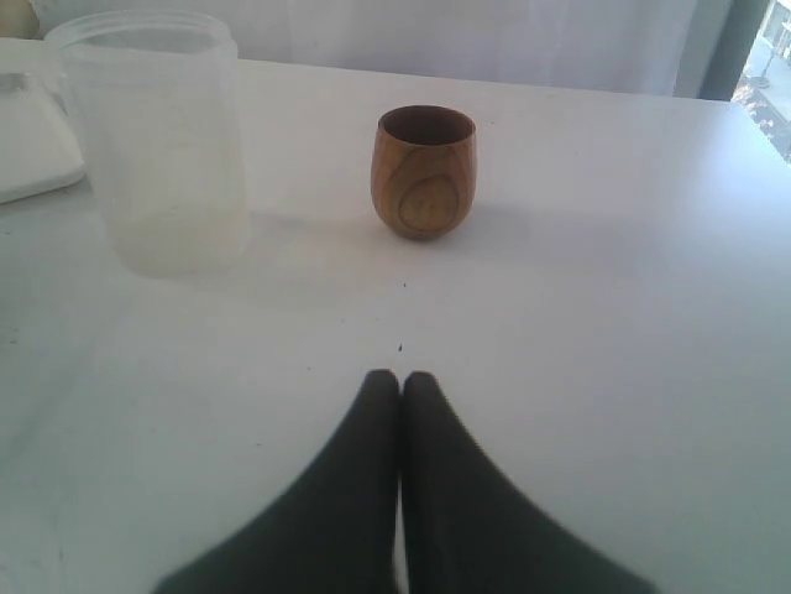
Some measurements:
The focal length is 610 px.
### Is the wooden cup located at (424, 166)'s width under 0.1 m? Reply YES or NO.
YES.

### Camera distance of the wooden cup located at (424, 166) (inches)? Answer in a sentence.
In this image, the depth of the wooden cup located at (424, 166) is roughly 16.4 in.

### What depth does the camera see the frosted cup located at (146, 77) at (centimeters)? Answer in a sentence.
The frosted cup located at (146, 77) lies at roughly 32.2 cm from the camera.

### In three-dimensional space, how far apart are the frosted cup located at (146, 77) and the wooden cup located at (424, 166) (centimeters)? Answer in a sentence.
Measured point to point, the frosted cup located at (146, 77) and the wooden cup located at (424, 166) are 18.1 cm apart.

